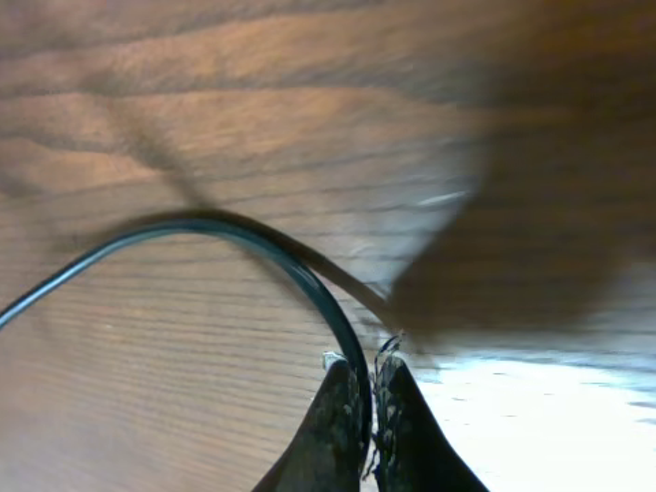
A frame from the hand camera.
point (237, 447) camera depth	15.7 centimetres
point (114, 135) depth (from camera)	13.7 centimetres
point (234, 369) distance from viewpoint	14.4 centimetres
